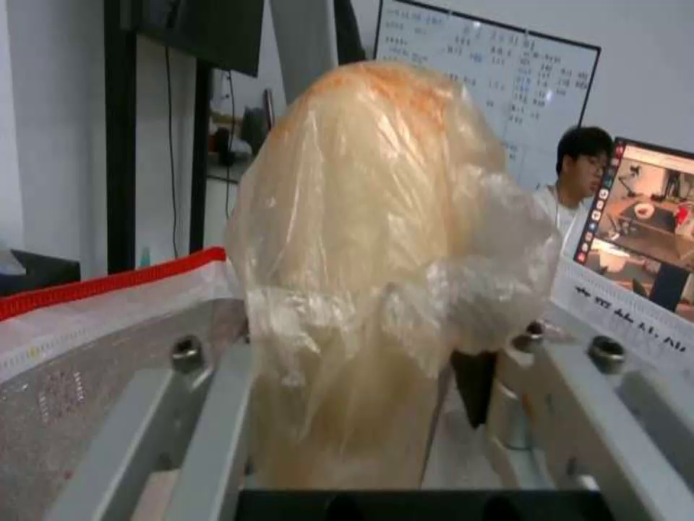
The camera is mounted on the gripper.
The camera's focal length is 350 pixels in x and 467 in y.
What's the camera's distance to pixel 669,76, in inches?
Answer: 103.4 in
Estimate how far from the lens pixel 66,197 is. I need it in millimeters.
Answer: 716 mm
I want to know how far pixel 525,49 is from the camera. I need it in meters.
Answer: 2.518 m
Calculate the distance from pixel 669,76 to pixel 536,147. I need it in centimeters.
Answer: 103.3 cm
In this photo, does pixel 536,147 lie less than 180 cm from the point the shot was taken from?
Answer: no
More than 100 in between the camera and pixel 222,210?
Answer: no
